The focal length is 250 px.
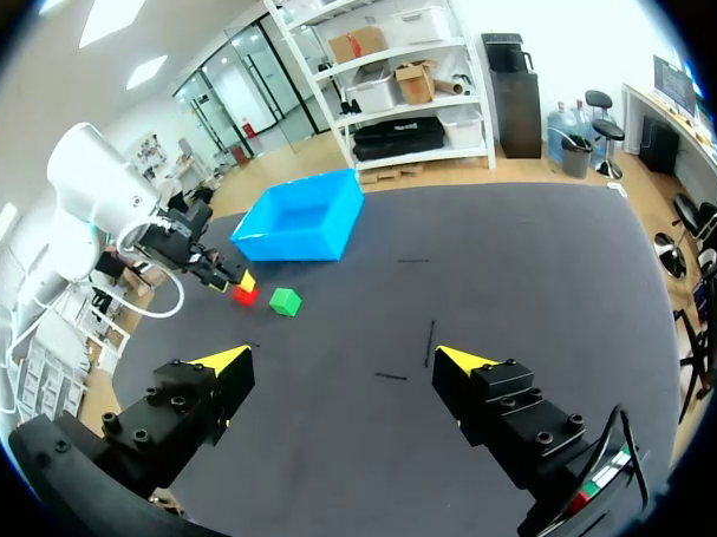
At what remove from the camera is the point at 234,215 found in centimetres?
70.3

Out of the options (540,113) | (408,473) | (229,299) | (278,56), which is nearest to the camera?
(408,473)

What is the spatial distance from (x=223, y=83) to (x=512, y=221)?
15.884ft

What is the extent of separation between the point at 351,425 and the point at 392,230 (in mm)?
294

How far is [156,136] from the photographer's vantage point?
303.6 cm

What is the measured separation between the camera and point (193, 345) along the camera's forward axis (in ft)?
1.295

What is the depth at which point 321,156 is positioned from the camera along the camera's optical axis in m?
2.619

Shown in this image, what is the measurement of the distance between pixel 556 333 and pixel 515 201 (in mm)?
232

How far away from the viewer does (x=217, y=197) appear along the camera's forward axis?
3251mm

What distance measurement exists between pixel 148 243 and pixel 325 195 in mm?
347

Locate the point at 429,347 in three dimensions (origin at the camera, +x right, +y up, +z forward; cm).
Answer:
(7.9, -8.8, 26.1)

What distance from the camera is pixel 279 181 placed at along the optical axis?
102.42 inches

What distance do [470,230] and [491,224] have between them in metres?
0.036

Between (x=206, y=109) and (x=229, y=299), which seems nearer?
(x=229, y=299)

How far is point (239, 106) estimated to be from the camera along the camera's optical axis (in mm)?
3330

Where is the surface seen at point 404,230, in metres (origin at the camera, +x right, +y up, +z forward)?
(0.073, 0.060, 0.392)

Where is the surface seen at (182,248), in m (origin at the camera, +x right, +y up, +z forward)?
(-0.246, 0.027, 0.287)

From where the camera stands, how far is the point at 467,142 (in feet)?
4.879

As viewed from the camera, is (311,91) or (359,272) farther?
(311,91)

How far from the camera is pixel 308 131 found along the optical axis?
332.3cm

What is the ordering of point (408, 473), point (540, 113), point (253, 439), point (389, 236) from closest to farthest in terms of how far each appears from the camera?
point (408, 473) < point (253, 439) < point (389, 236) < point (540, 113)

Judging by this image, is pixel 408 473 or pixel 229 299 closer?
pixel 408 473

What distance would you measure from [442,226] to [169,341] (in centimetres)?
60.3
